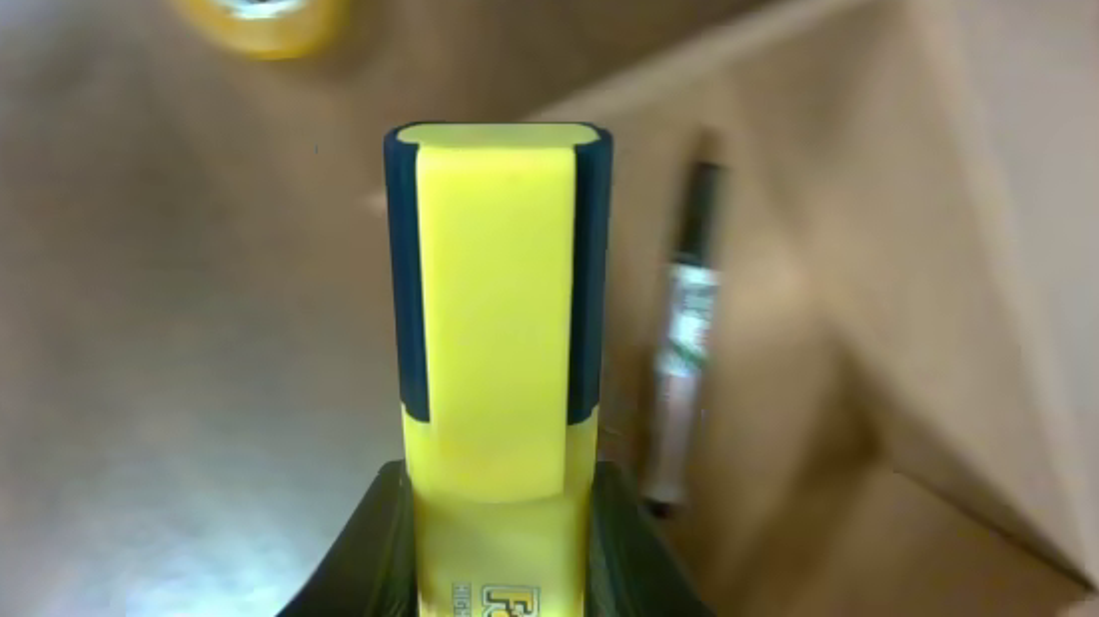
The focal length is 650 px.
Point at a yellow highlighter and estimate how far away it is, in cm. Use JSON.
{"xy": [498, 188], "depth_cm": 6.7}
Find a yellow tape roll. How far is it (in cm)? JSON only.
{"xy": [276, 20], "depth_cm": 21.0}
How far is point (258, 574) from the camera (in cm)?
25.3
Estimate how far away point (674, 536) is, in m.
0.269
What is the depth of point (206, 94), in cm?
22.6
